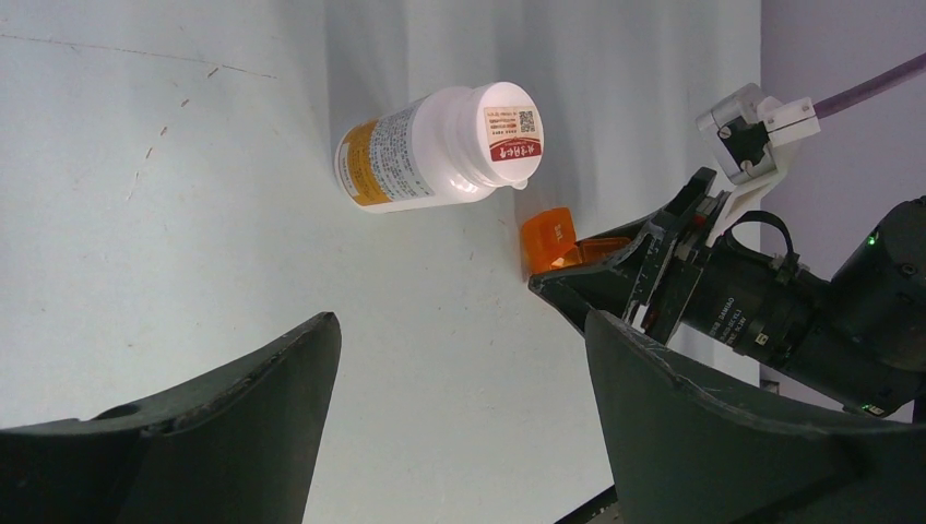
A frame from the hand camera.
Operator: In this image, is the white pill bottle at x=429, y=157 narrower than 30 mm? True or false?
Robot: false
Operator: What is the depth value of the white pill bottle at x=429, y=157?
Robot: 18.8 cm
